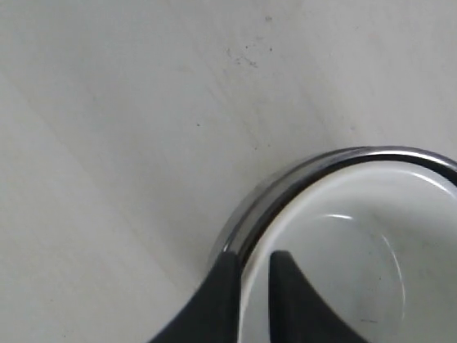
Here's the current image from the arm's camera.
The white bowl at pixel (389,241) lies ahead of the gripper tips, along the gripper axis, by 8 cm.
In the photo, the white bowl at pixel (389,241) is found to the right of the gripper.
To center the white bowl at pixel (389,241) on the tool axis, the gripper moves 7 cm right and 4 cm down.
